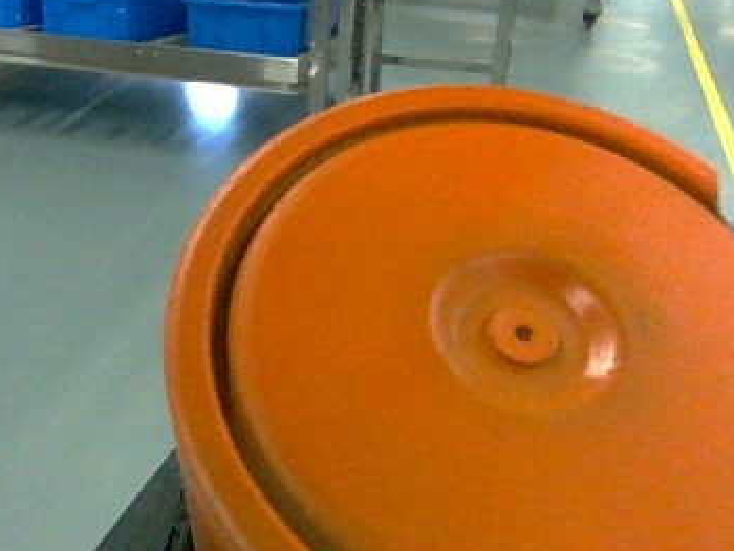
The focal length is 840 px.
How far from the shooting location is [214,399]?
63 millimetres

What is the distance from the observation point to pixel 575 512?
6.4 cm

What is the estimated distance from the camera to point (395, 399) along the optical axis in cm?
6.3

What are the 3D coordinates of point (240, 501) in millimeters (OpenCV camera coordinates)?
(-9, 17, 61)

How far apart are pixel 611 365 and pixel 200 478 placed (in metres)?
0.032

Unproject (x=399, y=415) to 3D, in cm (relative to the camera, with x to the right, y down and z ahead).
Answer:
(0.2, 1.1, 6.3)

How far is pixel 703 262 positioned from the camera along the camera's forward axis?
68 mm

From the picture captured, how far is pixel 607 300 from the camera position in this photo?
6.6cm

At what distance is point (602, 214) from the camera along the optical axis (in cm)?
6.7

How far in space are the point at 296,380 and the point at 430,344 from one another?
0.41 inches

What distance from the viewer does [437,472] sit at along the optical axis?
63 mm

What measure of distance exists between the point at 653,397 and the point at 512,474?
0.040 ft

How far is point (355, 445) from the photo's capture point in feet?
0.206

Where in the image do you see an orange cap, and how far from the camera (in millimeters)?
(514, 382), 64 millimeters
